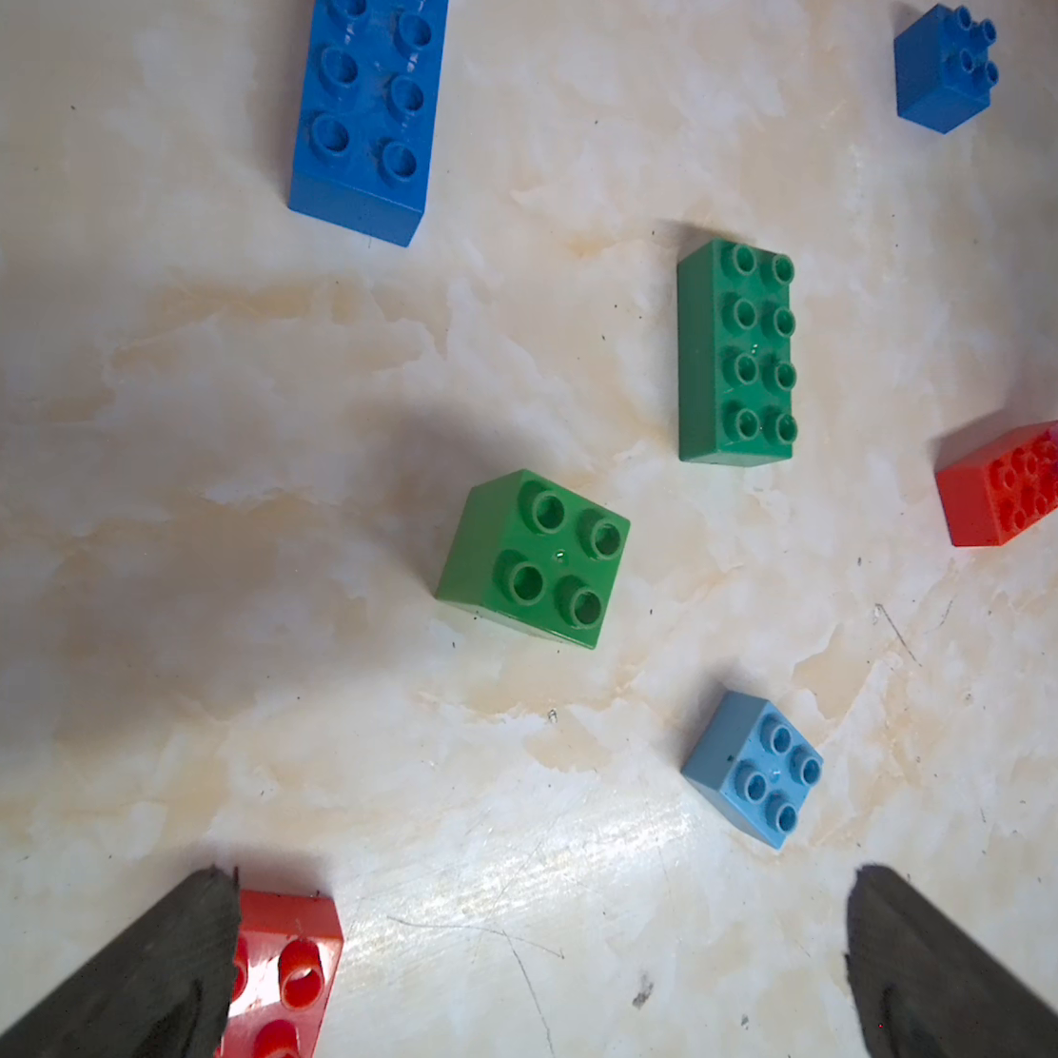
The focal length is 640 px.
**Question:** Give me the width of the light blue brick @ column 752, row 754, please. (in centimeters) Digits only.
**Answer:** 3.6

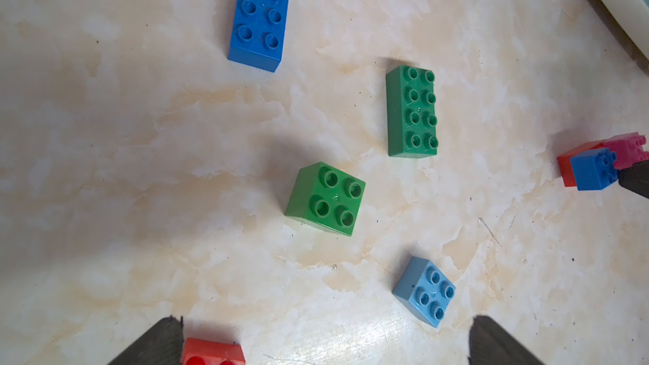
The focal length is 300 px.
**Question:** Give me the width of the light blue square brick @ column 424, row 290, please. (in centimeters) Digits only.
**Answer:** 3.7

